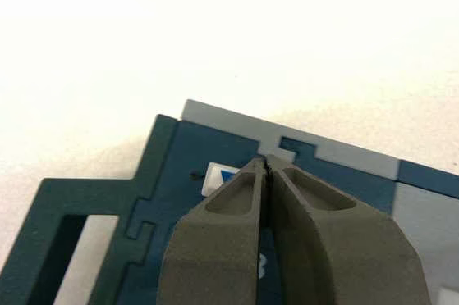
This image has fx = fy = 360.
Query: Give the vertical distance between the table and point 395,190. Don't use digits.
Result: Eighty-seven millimetres
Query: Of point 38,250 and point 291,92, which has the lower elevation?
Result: Point 291,92
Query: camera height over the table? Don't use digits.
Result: Two hundred forty-two millimetres
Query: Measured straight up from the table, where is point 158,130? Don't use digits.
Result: Eighty-seven millimetres
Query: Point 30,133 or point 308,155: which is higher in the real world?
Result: Point 308,155
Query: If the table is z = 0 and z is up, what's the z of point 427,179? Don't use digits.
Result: Eighty-six millimetres
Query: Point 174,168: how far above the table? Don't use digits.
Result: Eighty-seven millimetres
